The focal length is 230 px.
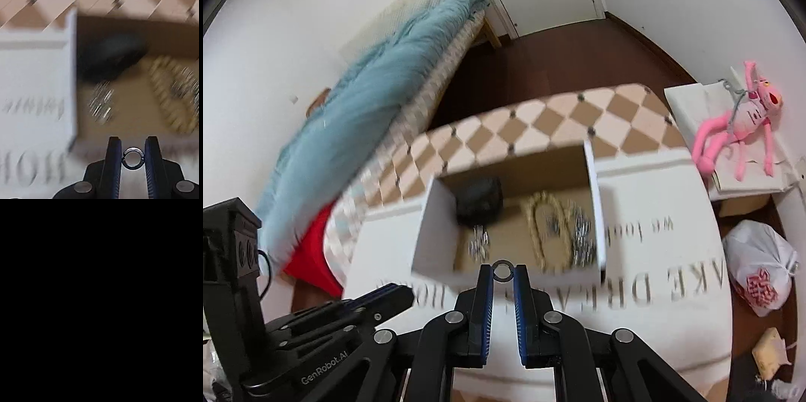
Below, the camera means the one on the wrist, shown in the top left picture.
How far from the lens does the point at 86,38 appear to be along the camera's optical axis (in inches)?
8.87

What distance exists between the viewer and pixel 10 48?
25.0cm

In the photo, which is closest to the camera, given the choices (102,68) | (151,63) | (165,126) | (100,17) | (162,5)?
(100,17)

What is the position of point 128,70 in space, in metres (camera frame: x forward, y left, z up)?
(0.261, -0.033, 0.034)

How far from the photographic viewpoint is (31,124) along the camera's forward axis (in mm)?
224

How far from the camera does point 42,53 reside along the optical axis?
0.254m

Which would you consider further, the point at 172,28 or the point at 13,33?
the point at 13,33

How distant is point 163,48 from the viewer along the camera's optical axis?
257 mm

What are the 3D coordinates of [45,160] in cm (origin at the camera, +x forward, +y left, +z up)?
(21.3, 5.4, -6.0)

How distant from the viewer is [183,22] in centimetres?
21.5

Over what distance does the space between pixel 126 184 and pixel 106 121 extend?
6.8 centimetres

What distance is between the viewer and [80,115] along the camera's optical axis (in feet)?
0.763

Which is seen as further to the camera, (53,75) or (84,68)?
(53,75)

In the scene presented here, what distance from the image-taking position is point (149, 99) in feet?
0.828

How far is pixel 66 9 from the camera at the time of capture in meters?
0.282

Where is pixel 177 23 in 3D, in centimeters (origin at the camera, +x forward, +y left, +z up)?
(21.7, -8.0, 7.9)

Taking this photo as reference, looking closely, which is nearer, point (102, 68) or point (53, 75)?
point (102, 68)

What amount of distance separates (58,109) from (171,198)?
174mm

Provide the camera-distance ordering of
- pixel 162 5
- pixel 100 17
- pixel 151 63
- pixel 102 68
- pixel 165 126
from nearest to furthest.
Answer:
pixel 100 17 → pixel 102 68 → pixel 165 126 → pixel 151 63 → pixel 162 5

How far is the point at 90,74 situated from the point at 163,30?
0.091 m

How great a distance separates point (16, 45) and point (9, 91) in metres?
0.057

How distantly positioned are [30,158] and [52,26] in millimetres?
159

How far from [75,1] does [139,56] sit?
0.134m
